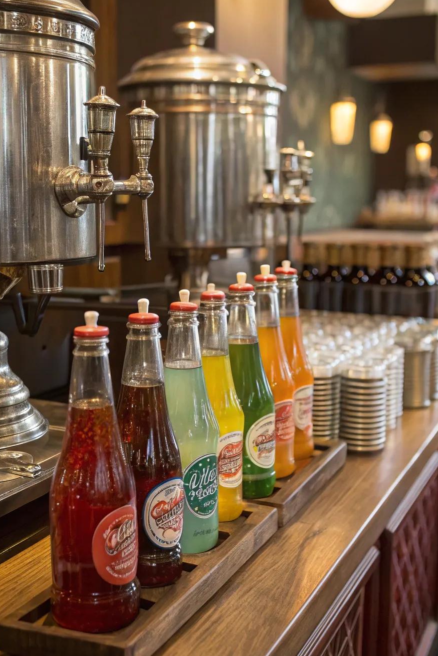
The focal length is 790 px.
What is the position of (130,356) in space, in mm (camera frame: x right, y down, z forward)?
(-91, 29, 812)

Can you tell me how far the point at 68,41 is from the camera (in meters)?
0.98

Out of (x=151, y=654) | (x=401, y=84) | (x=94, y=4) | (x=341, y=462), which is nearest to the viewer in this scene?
(x=151, y=654)

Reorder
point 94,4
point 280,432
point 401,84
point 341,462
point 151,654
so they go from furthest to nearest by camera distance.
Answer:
point 401,84 → point 94,4 → point 341,462 → point 280,432 → point 151,654

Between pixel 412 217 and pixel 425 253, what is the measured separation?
4664mm

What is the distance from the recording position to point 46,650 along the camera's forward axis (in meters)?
0.75

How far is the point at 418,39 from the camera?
6.00m

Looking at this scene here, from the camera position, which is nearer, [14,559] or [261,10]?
[14,559]

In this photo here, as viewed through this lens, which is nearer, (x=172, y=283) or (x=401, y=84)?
(x=172, y=283)

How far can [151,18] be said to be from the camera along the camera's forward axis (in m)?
3.10

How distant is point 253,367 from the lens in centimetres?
104

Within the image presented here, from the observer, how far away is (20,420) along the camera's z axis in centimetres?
108

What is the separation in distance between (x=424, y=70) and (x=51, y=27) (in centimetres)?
610

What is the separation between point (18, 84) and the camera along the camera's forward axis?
36.5 inches

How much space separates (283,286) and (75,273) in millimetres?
1795

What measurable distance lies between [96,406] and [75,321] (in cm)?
85

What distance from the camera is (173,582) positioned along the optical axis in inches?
33.1

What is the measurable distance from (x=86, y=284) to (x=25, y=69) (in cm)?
205

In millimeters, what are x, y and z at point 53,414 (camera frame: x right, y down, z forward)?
(-253, 133, 1212)

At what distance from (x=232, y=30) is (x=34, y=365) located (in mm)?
2038

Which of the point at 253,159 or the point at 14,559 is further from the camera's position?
the point at 253,159

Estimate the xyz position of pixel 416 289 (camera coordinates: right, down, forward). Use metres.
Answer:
(0.62, -0.12, 2.46)

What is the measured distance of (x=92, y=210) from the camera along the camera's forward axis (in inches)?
42.4
